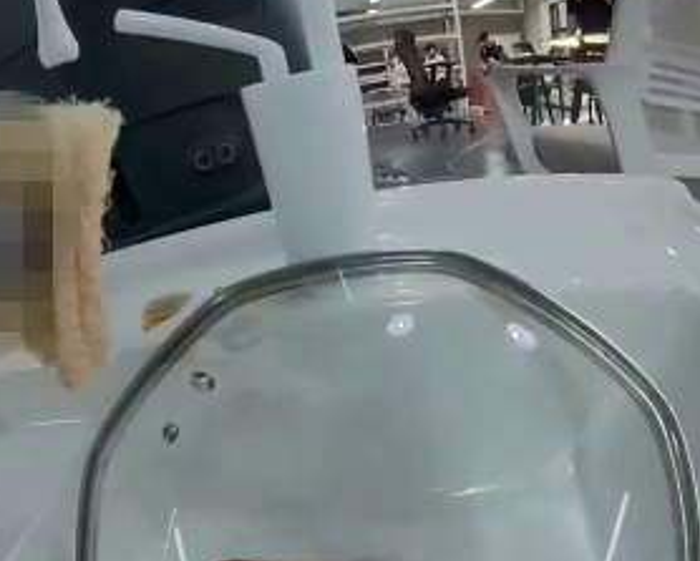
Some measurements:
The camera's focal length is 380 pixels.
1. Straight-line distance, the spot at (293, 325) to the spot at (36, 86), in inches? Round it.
16 in.
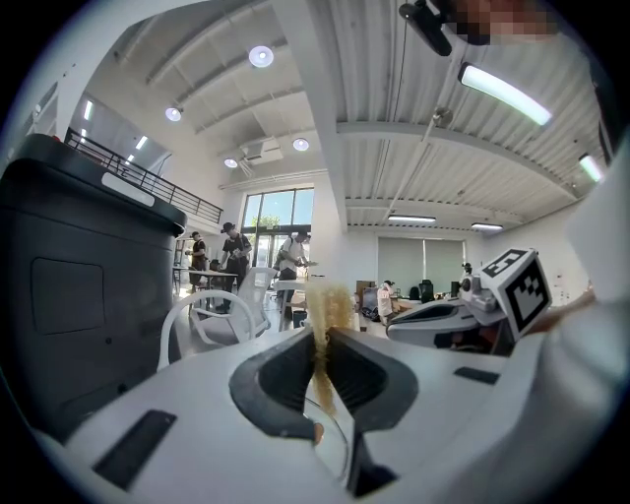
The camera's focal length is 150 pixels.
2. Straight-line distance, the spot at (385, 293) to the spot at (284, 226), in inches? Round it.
163 in.
